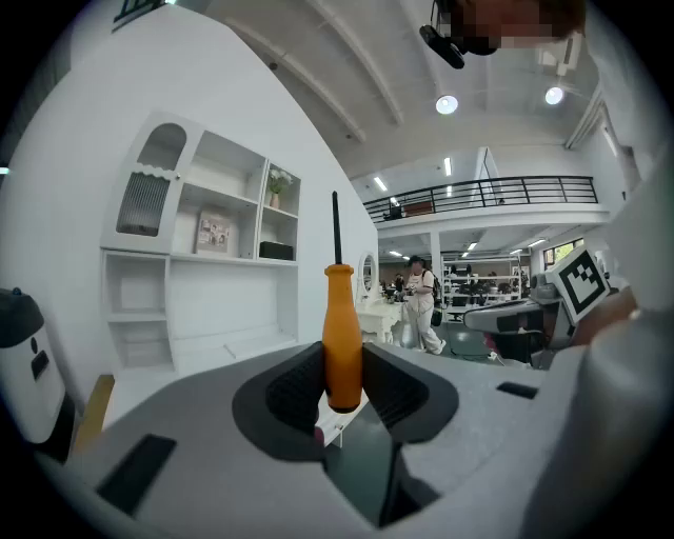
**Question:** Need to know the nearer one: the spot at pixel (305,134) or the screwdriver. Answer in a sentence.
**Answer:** In this photo, of the spot at pixel (305,134) and the screwdriver, the one closer to the camera is the screwdriver.

